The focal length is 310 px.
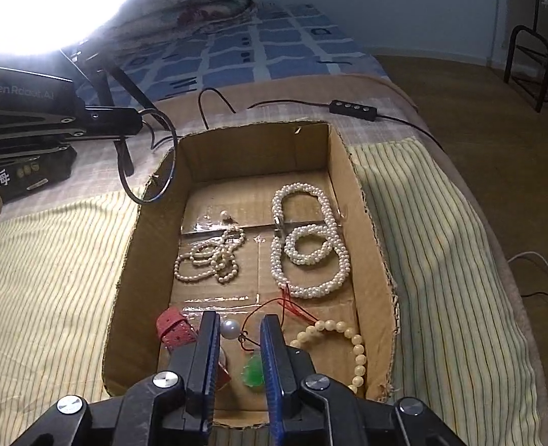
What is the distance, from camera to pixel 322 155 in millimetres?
325

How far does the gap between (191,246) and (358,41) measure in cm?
162.6

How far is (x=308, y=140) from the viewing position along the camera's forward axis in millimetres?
314

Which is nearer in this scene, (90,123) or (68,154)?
(90,123)

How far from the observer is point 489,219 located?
0.712 meters

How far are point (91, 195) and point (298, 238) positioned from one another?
28.9 centimetres

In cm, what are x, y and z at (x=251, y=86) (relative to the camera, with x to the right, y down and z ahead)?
(-3.5, -24.8, 52.9)

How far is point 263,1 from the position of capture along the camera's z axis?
49.35 inches

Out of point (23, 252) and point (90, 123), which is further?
point (23, 252)

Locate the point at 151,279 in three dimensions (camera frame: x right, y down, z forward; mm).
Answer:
(-99, 45, 236)

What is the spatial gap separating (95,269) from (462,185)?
0.439m

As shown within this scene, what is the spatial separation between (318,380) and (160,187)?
0.249 metres

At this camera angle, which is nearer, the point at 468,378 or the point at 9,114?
the point at 9,114

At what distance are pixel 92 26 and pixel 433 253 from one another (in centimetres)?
46.5

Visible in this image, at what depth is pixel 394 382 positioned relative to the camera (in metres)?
0.193

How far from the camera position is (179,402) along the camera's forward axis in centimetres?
6.7

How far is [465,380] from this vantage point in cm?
18.3

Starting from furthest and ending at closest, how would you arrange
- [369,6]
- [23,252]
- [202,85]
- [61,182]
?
[369,6], [202,85], [61,182], [23,252]

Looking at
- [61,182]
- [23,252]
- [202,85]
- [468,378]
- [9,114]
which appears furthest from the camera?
[202,85]

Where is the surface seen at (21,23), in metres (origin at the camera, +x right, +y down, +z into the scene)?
(-0.312, -0.270, 0.239)

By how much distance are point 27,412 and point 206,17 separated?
1167 millimetres

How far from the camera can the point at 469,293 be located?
231 mm

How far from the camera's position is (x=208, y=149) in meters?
0.321
